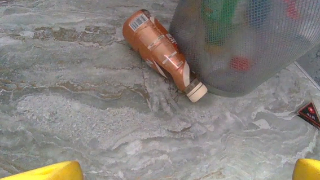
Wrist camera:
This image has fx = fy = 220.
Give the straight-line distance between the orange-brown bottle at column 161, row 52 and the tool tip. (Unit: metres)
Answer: Approx. 0.258m.
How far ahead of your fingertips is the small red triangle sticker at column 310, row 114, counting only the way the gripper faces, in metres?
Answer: Approx. 0.319m.
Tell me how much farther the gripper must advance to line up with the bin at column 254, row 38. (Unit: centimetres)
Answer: Approx. 22.1cm.
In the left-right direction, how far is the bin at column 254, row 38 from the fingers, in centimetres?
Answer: 8.9cm right.
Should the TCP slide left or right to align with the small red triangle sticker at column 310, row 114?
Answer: Right.
